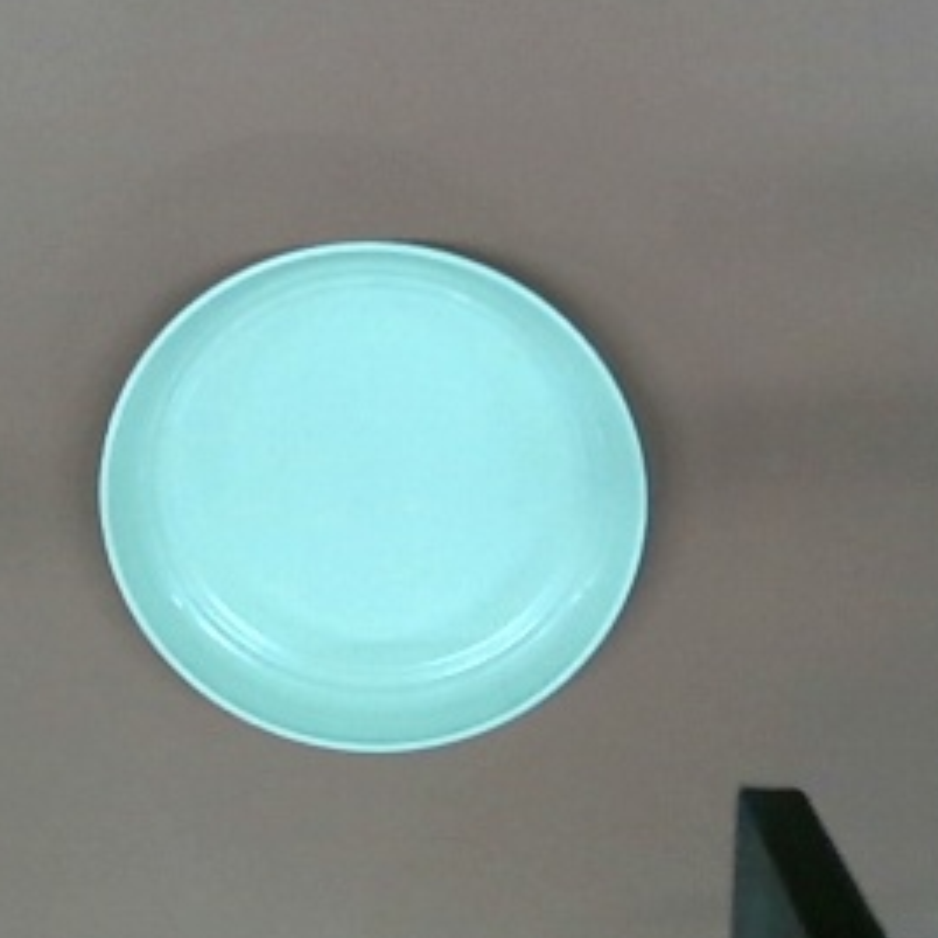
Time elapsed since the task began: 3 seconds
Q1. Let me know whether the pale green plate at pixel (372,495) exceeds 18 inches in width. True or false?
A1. false

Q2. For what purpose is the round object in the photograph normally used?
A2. It is normally used for serving or holding food.

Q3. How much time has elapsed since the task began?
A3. 3 seconds

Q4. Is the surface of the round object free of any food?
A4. Yes, it is empty.

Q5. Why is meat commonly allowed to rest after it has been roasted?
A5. Resting allows the juices to redistribute, so that the meat remains moist when it is carved.

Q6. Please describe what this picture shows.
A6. The picture shows an empty, pale turquoise plate on a plain greyish-brown surface, with a dark gripper finger visible at the lower right.

